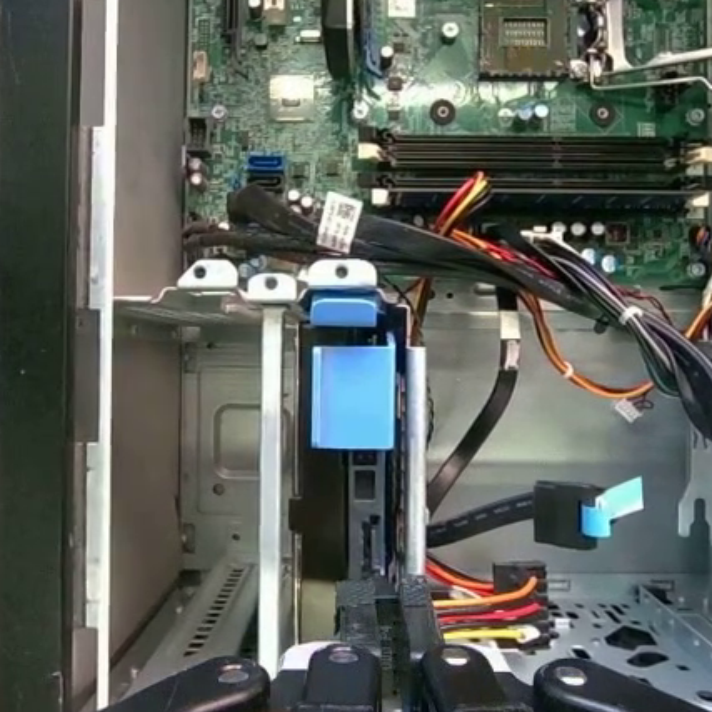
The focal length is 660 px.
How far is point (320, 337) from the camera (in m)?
0.171
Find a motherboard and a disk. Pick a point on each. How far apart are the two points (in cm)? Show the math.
Motherboard: pixel (514, 74), depth ≈ 30.8 cm
Disk: pixel (350, 391), depth ≈ 16.8 cm
Difference in the image plane ≈ 15.9 cm
Depth difference = 30.8 - 16.8 = 14.0 cm
Distance = √(difference in the image plane² + depth difference²) = √(15.9² + 14.0²) = 21.2 cm
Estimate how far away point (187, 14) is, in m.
0.315
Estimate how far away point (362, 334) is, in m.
0.178
